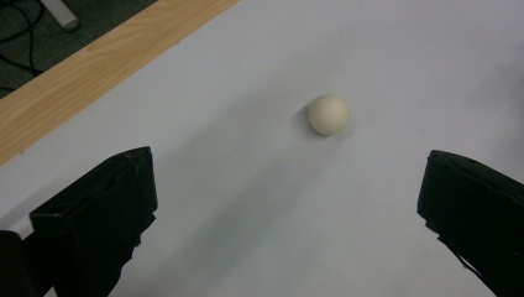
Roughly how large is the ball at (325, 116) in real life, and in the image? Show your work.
Real size ≈ 4.1 cm
Edge pixels: (309, 125), (349, 105)
Size in the image = √((349 − 309)² + (125 − 105)²) = 45 px
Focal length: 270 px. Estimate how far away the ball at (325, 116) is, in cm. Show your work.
Depth = focal length × real size ÷ size in the image = 270 × 4.1 ÷ 45 = 24.6 cm
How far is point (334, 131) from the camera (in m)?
0.257
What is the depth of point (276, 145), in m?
0.274
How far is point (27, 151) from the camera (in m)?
0.270
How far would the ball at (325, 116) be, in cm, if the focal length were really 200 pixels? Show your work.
Depth = focal length × real size ÷ size in the image = 200 × 4.1 ÷ 45 = 18.2 cm
